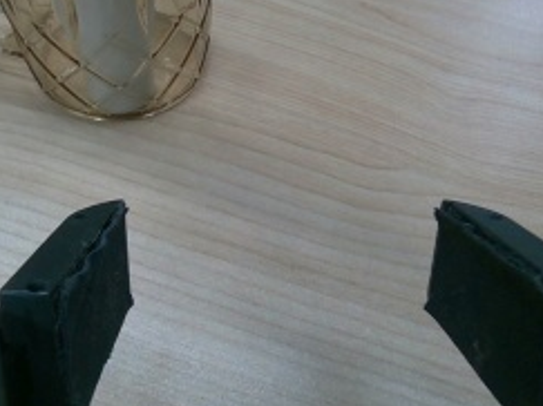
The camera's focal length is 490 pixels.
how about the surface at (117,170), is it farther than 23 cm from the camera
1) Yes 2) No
2
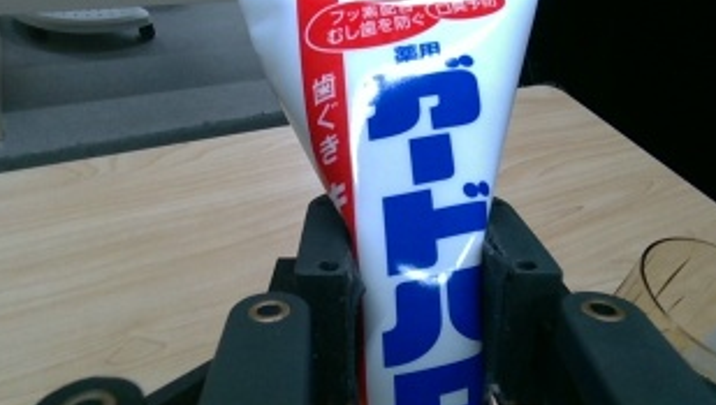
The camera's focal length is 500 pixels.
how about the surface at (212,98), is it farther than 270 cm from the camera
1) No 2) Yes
1
